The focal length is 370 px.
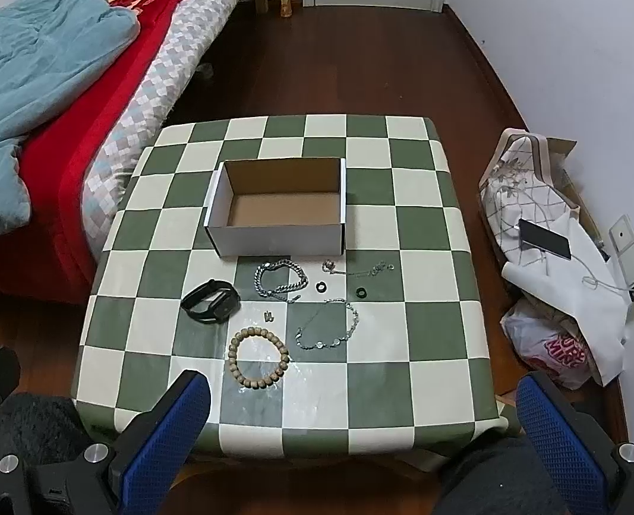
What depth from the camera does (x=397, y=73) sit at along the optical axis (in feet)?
4.897

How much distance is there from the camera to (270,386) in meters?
0.404

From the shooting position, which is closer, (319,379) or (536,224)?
(319,379)

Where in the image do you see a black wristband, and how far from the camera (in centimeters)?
[211,300], 46.6 centimeters

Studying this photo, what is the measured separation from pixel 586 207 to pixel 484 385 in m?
0.786

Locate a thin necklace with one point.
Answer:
[379, 267]

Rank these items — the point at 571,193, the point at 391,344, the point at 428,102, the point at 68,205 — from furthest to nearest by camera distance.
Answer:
1. the point at 428,102
2. the point at 571,193
3. the point at 68,205
4. the point at 391,344

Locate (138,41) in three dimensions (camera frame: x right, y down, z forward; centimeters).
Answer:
(-53.8, -61.8, 83.5)

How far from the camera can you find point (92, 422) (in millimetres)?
383

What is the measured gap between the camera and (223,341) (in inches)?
17.17

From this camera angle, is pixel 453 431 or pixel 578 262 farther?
pixel 578 262

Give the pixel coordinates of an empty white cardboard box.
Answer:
(280, 216)

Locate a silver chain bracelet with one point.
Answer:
(280,278)

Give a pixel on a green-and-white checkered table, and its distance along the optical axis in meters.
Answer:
(425, 246), 0.494 meters

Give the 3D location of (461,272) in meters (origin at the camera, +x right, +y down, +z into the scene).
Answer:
(0.196, 0.020, 0.469)

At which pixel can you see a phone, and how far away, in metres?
[544, 240], 0.760 metres

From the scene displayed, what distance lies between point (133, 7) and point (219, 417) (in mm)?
1626

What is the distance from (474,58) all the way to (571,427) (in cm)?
202.9

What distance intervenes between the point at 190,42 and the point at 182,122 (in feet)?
1.617

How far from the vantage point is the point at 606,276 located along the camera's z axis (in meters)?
0.660

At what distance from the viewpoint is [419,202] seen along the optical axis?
1.756 feet

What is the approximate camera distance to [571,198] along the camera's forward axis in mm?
848

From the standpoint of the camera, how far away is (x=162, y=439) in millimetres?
77
